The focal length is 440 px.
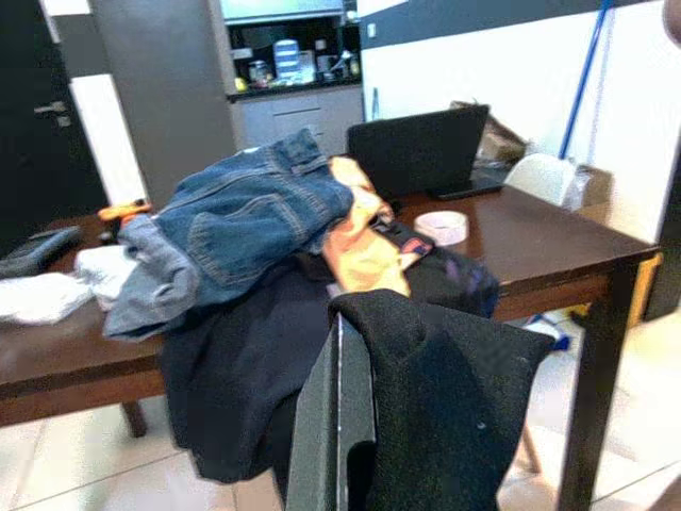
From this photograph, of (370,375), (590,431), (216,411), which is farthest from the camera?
(590,431)

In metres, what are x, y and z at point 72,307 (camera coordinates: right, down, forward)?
(-0.385, 0.080, 0.618)

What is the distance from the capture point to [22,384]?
0.486m

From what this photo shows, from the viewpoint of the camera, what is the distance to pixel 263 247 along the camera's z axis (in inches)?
18.52

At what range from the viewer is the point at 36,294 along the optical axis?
627mm

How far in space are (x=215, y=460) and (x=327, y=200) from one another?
0.315m

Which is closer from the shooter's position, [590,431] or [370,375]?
[370,375]

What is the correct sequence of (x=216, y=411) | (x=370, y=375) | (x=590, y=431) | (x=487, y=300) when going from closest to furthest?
(x=370, y=375) → (x=216, y=411) → (x=487, y=300) → (x=590, y=431)

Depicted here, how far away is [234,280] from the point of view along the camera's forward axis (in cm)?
44.1

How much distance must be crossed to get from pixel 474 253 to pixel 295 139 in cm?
30.8

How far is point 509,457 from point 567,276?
1.870ft

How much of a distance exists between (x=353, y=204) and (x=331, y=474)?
0.514 metres

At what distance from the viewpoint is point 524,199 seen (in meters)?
0.826

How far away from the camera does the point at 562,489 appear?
83.6 cm

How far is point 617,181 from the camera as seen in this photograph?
5.295 feet

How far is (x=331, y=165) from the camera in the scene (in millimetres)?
642

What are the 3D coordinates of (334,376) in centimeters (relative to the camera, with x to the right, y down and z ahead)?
(-0.2, 2.5, 8.7)

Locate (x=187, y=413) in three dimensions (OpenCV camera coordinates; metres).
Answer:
(-0.158, 0.165, 0.441)

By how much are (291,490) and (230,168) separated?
53.7 centimetres

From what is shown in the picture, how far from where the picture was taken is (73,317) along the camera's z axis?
0.597m

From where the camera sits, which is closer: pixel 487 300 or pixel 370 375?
pixel 370 375

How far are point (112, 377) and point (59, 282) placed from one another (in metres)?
0.238

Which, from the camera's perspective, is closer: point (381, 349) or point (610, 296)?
point (381, 349)
